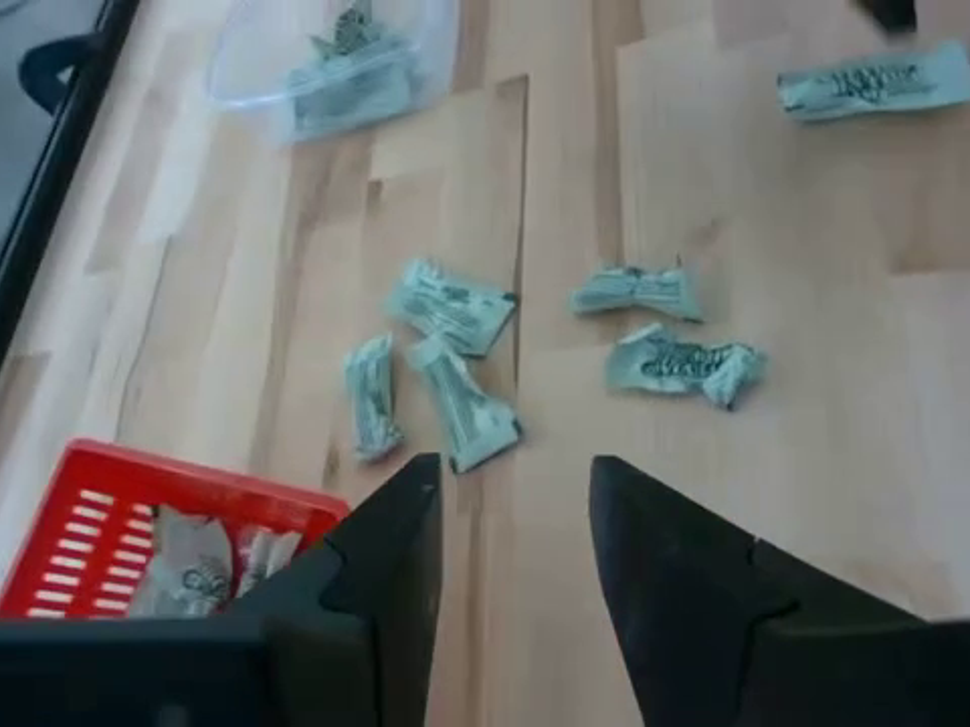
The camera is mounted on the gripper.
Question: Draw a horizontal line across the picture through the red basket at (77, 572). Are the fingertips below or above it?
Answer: Above.

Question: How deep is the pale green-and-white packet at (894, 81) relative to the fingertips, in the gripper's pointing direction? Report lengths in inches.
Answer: About 6.4 inches.

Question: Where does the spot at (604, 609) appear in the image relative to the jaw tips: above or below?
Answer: Below.

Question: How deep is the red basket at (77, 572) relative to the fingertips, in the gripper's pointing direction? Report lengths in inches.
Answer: About 5.2 inches.

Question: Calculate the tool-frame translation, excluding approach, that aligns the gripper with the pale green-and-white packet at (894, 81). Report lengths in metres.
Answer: 0.148 metres to the right and 0.073 metres up.

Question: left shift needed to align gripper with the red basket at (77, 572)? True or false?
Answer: True.

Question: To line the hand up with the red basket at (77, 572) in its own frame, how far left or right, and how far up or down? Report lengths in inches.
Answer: 6.7 inches to the left and 4.7 inches down.

